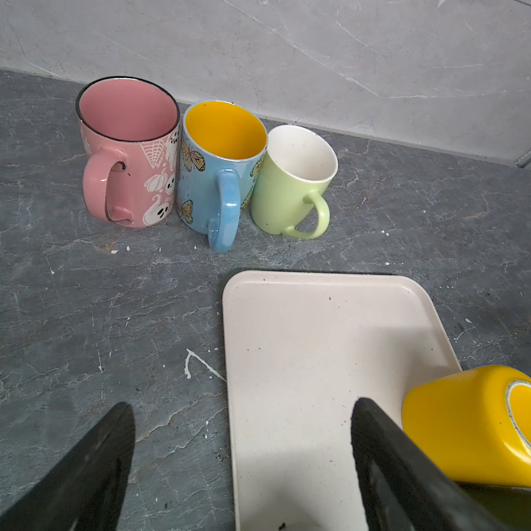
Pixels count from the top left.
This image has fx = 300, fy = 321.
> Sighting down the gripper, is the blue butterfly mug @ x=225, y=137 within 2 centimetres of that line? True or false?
false
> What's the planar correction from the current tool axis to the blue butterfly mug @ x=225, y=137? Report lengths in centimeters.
left: 1.7 centimetres / up: 4.6 centimetres
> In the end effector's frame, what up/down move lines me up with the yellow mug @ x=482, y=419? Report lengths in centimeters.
down: 12.1 centimetres
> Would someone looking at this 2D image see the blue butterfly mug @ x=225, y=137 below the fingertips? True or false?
false
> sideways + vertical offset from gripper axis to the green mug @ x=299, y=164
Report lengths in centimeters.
right: 7.1 centimetres / up: 1.4 centimetres
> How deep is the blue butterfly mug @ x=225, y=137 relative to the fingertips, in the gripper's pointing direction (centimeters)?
around 28.6 centimetres
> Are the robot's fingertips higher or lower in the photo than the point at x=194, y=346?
lower
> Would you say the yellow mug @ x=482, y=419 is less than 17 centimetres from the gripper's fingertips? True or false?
false
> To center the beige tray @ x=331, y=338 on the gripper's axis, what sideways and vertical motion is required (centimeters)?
right: 9.9 centimetres / down: 13.8 centimetres
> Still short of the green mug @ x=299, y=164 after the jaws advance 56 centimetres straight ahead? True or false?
false
